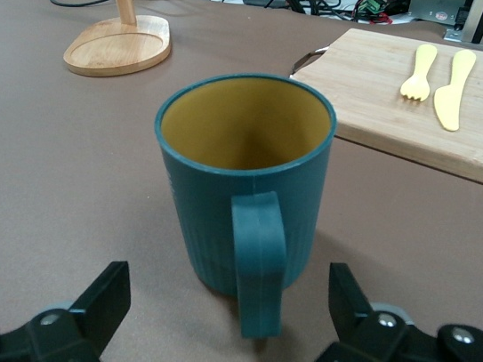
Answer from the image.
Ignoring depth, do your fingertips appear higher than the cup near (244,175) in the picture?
no
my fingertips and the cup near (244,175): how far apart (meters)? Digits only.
0.066
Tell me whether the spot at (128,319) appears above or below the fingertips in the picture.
below
